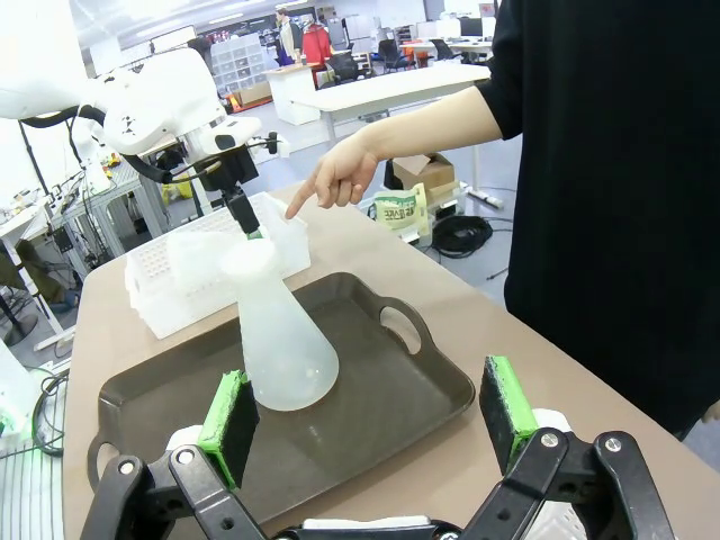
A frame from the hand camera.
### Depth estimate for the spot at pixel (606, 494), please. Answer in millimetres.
Roughly 74 mm

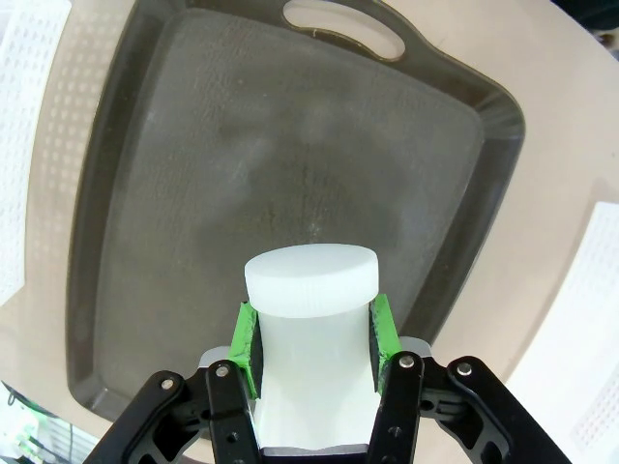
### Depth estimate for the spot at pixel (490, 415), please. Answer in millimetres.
Roughly 76 mm

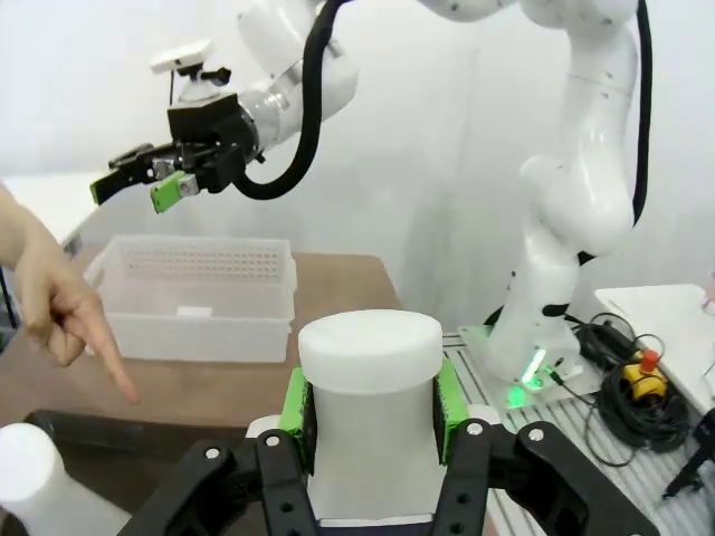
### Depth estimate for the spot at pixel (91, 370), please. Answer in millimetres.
Roughly 408 mm

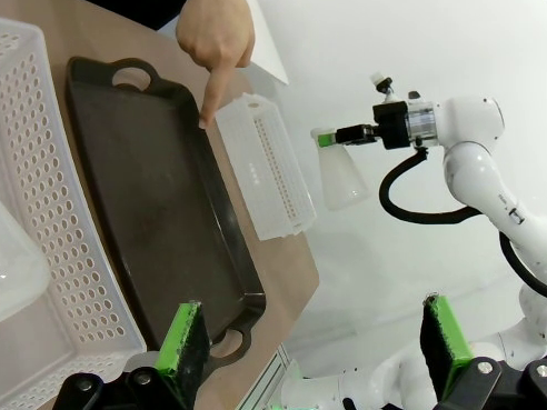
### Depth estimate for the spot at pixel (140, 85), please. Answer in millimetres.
Roughly 552 mm

